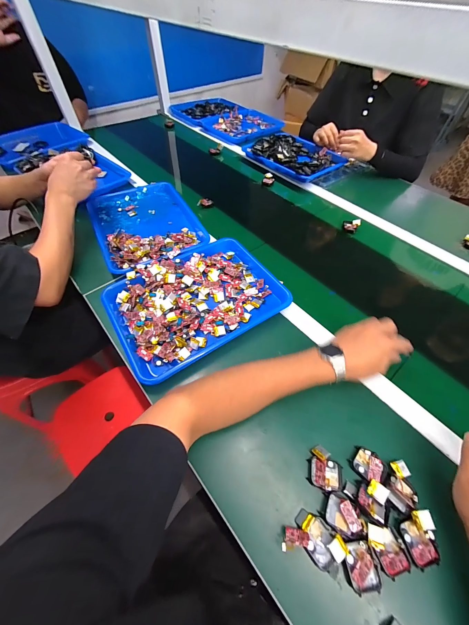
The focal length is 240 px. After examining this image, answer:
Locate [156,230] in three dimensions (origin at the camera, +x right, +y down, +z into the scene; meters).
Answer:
(-0.205, -0.215, 0.629)

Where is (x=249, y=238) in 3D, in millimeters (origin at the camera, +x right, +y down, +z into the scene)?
(45, -216, 697)

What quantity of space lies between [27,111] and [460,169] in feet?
6.266

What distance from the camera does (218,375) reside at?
334mm

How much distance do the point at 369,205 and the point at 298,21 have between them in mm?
769

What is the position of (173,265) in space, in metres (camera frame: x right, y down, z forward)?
(-0.133, -0.104, 0.524)

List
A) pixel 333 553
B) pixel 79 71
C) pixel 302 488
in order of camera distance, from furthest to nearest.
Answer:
pixel 79 71
pixel 302 488
pixel 333 553

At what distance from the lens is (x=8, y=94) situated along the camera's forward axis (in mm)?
966

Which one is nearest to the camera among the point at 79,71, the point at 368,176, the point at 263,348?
the point at 263,348

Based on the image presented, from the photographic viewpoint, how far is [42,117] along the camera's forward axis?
1.081 meters

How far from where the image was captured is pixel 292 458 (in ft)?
1.165

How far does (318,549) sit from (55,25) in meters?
2.021

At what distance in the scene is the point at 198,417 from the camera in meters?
0.298

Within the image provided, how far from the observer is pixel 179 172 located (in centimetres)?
132.6

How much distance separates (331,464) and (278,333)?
0.236 m

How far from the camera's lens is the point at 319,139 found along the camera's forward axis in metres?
0.855

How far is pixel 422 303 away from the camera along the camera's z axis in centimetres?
96.5

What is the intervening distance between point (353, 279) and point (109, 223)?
1.051 meters

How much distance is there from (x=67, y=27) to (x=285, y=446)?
6.347ft

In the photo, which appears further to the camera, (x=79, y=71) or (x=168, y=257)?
(x=79, y=71)

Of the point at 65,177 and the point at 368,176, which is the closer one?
the point at 65,177

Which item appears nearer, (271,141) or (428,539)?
(428,539)

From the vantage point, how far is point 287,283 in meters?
0.553
